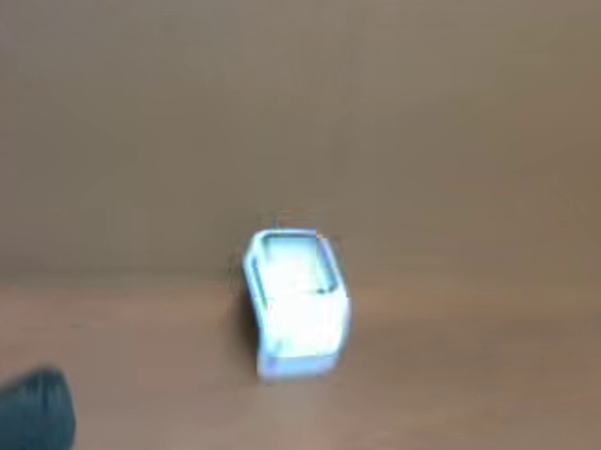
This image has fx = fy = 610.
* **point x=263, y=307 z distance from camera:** 61.8 cm
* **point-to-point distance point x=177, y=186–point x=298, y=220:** 15.3 cm
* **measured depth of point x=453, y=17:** 68.2 cm
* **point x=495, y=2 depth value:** 68.6 cm
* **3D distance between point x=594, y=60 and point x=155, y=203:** 59.4 cm
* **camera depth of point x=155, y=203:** 69.7 cm
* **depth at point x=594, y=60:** 76.4 cm
